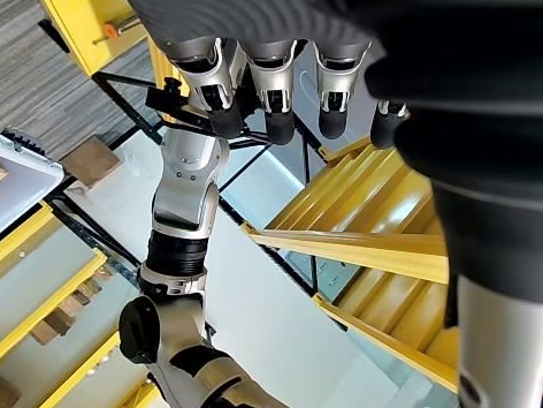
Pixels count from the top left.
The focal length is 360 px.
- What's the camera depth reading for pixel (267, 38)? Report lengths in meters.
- Estimated at 0.095 meters.
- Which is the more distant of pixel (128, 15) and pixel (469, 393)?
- Pixel (128, 15) lies farther out.
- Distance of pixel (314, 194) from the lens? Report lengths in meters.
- About 1.245 meters from the camera.
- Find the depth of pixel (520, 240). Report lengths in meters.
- I'd say 0.058 meters.
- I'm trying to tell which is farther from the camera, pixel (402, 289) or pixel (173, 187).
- I think pixel (402, 289).
